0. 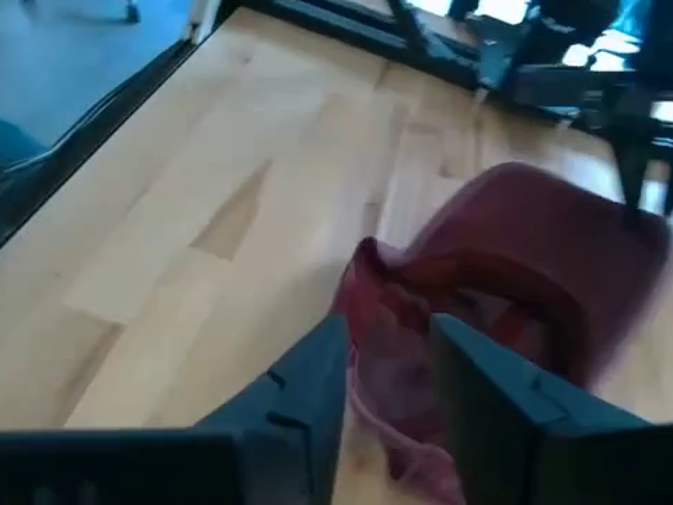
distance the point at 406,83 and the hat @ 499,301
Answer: About 30.0 centimeters.
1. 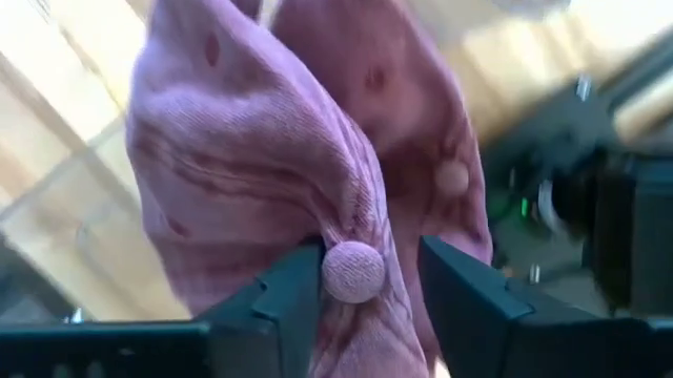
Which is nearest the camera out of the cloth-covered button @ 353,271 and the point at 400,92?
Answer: The cloth-covered button @ 353,271.
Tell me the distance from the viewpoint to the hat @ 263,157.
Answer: About 10.0 centimeters.
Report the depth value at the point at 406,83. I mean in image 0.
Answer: About 52.3 centimeters.
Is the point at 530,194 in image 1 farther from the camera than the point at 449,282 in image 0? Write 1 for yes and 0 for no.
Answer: 0
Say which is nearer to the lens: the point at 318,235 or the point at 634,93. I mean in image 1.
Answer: The point at 318,235.
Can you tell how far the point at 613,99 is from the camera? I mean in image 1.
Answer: About 23.9 centimeters.
